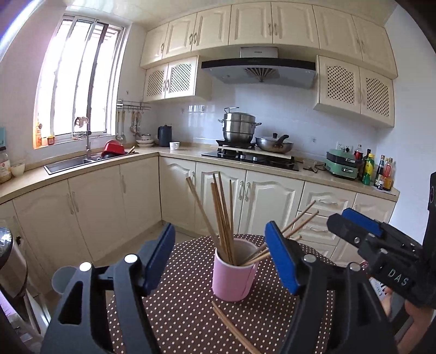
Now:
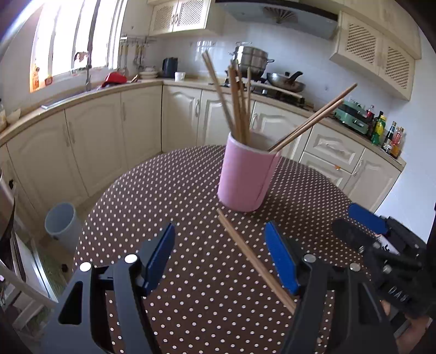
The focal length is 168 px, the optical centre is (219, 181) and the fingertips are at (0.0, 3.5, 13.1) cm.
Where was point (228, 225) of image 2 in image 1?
[220, 314]
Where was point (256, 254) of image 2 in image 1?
[243, 334]
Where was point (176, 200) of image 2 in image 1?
[178, 295]
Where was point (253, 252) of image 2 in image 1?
[240, 332]
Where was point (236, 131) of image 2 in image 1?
[221, 247]
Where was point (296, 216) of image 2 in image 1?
[280, 297]
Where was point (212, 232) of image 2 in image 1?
[209, 320]
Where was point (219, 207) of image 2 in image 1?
[213, 300]
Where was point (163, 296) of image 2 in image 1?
out of view
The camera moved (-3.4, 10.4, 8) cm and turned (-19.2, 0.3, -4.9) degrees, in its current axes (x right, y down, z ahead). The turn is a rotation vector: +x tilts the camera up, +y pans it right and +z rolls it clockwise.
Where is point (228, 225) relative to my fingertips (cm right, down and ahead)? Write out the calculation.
Match in image 1: (220, 314)
Lens distortion: too large to triangulate
Depth by eye ~ 27.4 cm
Right of the camera = (x - centre x) * depth / focal length = (228 - 219) * 27.4 / 168 = 1.5 cm
Down from the camera = (y - centre y) * depth / focal length = (225 - 181) * 27.4 / 168 = 7.2 cm
From the fingertips = (right, down, depth) - fingertips = (1.5, 7.2, 27.4) - (0.0, 3.5, 13.1) = (1.5, 3.7, 14.3) cm
Would the fingertips close on that exact spot? no
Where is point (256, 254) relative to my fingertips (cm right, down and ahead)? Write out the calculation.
Match in image 1: (243, 334)
Lens distortion: large, but it mostly cancels out here
With the camera's turn undone = (243, 334) rotated by (19.2, -0.3, 4.9) degrees = (229, 254)
Parallax in x = 229 - 256 = -27 px
Pixels from centre = 229 - 219 = 10 px
Depth = (focal length * move right - pixels from centre * move ahead) / parallax = (168 * (-3.4) - 10 * 8) / (-27) = (-571.2 - 80) / (-27) = -651.2 / (-27) = 24.1 cm
Right of the camera ~ 5.8 cm
Down from the camera ~ 11.5 cm
From the fingertips = (right, down, depth) - fingertips = (5.8, 11.5, 24.1) - (0.0, 3.5, 13.1) = (5.8, 8.0, 11.0) cm
Would the fingertips close on that exact spot? no
